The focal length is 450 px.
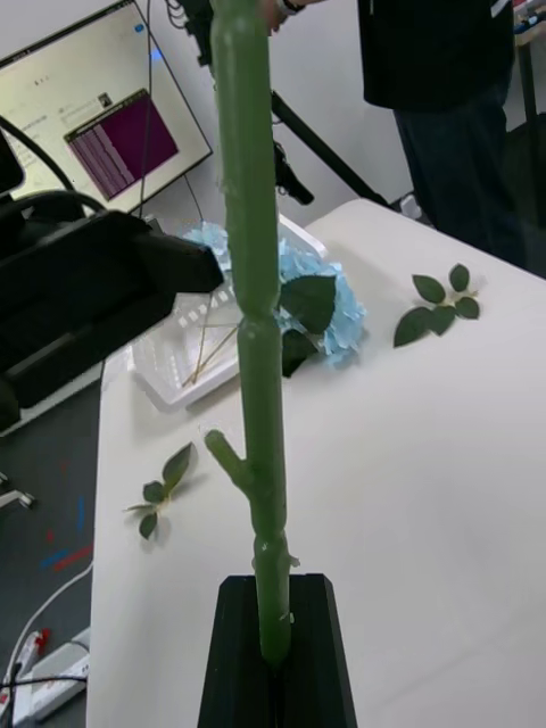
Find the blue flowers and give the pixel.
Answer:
(297, 272)

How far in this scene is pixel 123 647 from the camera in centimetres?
50.0

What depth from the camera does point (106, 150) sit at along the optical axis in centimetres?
178.9

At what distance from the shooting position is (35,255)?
0.201m

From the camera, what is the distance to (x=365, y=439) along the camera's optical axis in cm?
54.7

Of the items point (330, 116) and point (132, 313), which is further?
point (330, 116)

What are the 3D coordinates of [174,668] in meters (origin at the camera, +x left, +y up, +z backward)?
(0.095, -0.312, -0.455)

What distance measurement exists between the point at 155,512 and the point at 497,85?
1.171 m

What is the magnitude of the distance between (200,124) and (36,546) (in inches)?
78.33

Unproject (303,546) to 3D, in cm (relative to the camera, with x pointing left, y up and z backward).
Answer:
(-3.9, -19.7, -48.5)

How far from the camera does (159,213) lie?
213.3cm

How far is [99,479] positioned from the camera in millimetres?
747

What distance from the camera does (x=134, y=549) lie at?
0.596m

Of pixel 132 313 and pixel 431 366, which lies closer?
pixel 132 313

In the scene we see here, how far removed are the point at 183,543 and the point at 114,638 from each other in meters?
0.127

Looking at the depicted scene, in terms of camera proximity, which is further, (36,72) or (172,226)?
(172,226)

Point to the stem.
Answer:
[253, 307]

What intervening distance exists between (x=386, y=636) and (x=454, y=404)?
10.29 inches

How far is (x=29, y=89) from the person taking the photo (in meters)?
1.631
